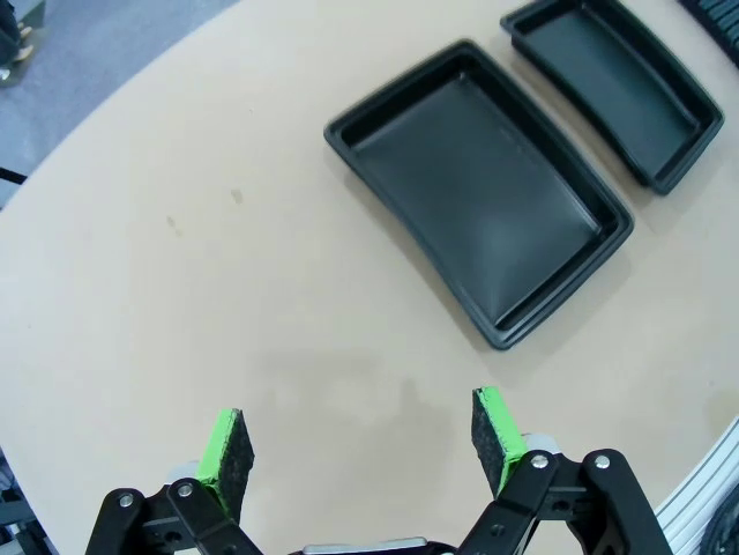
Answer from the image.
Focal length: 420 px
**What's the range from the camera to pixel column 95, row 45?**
approx. 1.436 m

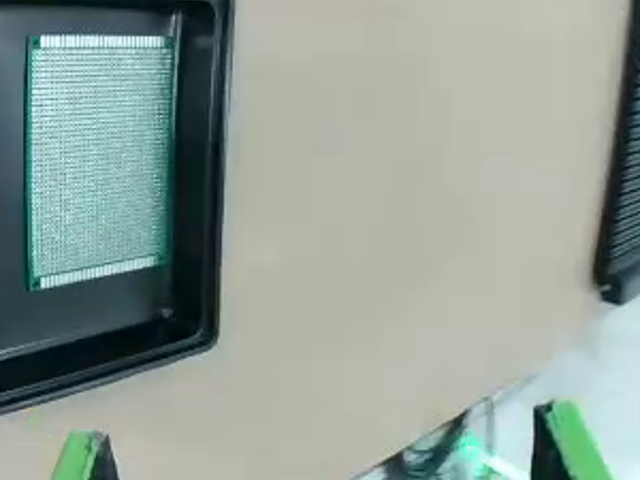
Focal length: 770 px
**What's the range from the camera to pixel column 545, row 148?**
approx. 0.700 m

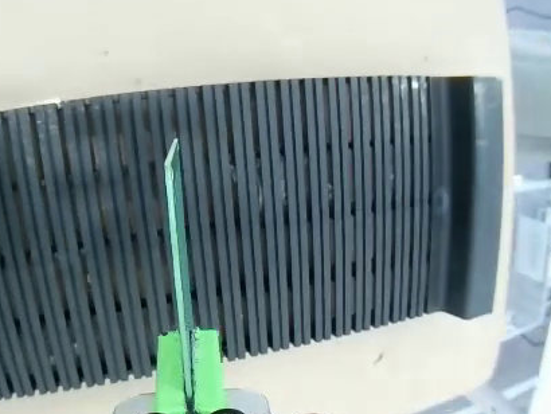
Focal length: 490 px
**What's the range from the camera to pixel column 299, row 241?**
approx. 0.309 m

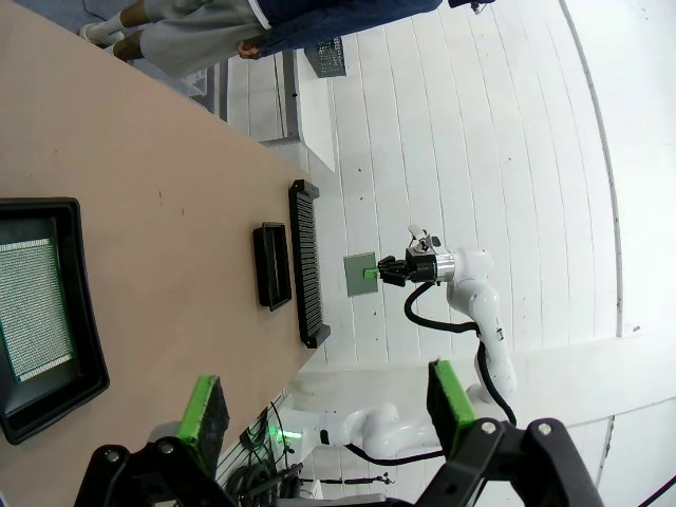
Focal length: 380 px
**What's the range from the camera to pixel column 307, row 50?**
approx. 1.416 m

